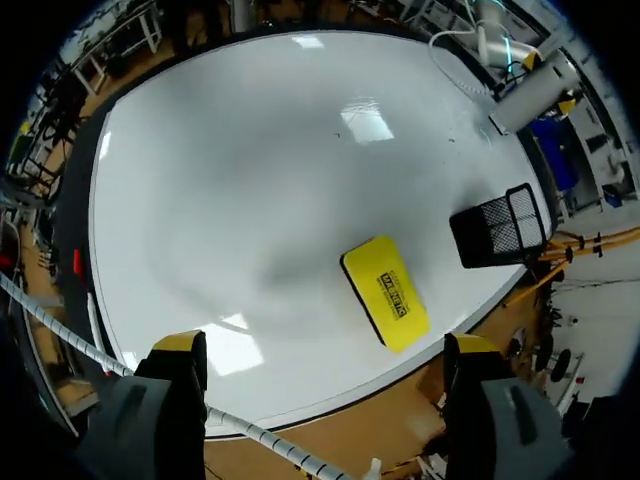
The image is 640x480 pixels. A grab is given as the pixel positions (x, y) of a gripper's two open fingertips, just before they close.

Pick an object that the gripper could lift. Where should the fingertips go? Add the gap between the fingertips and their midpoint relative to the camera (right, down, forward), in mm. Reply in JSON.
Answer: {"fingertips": [[352, 313], [412, 277]], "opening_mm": 74, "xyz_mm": [59, 50, 200]}

